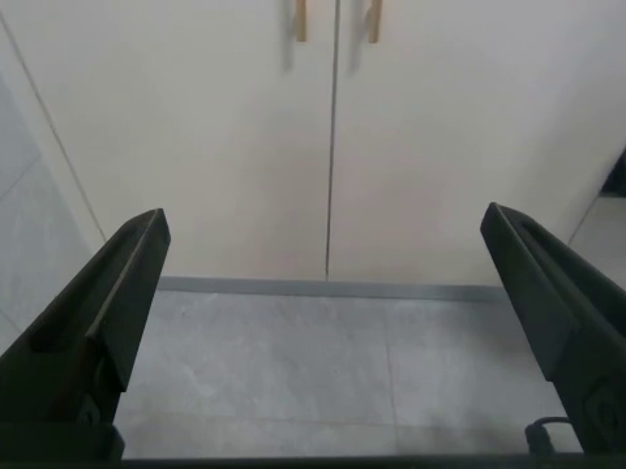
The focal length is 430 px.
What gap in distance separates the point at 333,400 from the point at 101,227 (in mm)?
542

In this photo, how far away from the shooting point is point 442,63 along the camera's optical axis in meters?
0.542

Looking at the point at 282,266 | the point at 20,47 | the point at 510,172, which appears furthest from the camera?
the point at 282,266

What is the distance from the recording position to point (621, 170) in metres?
0.654

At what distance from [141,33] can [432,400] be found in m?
0.784

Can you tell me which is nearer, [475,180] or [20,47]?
[20,47]

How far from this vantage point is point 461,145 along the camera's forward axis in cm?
62.9

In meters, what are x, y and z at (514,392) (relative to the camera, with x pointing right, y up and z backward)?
(0.395, -0.310, -0.832)

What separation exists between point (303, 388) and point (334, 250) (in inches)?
11.14

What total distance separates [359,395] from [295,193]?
41.9 cm

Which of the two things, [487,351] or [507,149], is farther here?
[487,351]

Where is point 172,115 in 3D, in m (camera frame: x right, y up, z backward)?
(-0.198, 0.169, -0.593)

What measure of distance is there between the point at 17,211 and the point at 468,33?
2.096ft

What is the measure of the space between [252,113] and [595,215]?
594 mm

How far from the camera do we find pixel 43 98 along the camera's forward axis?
0.570 m

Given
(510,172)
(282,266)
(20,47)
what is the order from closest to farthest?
(20,47), (510,172), (282,266)

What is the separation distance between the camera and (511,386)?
2.763 ft

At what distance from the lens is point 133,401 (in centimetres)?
79.8

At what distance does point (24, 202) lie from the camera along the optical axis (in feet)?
1.929

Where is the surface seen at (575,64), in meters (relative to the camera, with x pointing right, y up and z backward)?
(0.332, 0.215, -0.542)

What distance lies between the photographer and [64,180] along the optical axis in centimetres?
66.6

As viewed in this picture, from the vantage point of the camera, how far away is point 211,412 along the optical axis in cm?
79.5

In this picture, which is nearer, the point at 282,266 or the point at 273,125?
the point at 273,125
